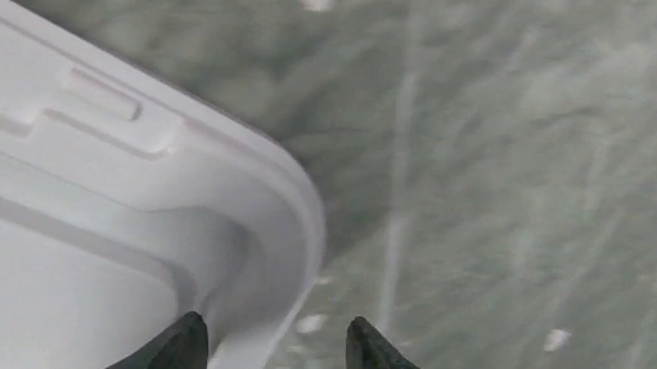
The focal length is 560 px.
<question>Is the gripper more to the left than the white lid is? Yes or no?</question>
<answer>No</answer>
